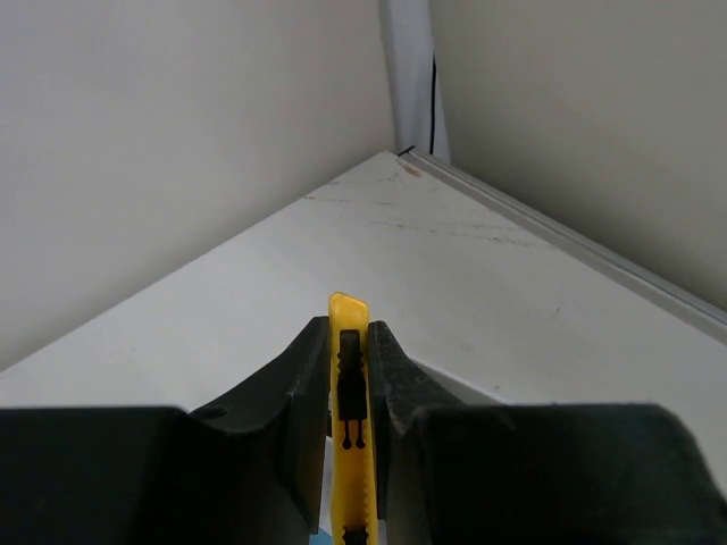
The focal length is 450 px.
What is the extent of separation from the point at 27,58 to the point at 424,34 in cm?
40.3

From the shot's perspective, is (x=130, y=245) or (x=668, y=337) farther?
(x=130, y=245)

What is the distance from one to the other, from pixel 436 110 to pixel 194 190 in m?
0.340

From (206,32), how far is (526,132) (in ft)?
1.081

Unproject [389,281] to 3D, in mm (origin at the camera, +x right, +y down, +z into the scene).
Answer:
(21, 2, 423)

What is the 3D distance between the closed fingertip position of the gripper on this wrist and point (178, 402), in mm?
268

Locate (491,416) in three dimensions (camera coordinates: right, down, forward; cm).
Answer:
(1.0, 1.1, 3.4)

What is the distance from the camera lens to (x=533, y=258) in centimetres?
42.6

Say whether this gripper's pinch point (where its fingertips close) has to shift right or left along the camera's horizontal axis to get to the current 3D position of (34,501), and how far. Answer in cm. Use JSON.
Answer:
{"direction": "left", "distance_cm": 1.7}

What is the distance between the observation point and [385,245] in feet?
1.488

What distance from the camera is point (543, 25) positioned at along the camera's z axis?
38.7 cm

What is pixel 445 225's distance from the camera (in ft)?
1.531

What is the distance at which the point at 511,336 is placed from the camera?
0.371 meters

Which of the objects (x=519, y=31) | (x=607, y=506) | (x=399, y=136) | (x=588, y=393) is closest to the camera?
(x=607, y=506)

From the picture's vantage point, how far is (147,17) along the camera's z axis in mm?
349

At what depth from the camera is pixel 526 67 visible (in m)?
0.429

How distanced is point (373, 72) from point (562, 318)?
34.5 centimetres

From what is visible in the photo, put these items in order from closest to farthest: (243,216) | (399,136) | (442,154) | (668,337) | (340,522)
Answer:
(340,522) < (668,337) < (243,216) < (399,136) < (442,154)

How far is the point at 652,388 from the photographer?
33.0 centimetres

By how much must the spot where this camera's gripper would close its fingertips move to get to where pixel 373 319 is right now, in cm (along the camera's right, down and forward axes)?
(1.2, 2.0, 24.6)

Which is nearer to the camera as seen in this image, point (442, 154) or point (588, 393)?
point (588, 393)

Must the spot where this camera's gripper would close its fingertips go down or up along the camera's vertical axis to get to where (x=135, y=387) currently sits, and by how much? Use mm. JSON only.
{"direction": "down", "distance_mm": 75}

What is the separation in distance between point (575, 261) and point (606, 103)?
0.140m

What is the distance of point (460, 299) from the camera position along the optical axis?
40.1cm

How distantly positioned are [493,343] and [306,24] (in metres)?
0.352

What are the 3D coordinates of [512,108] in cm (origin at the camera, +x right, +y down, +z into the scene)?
(15.7, -18.3, 47.4)

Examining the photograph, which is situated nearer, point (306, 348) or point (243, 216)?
point (306, 348)
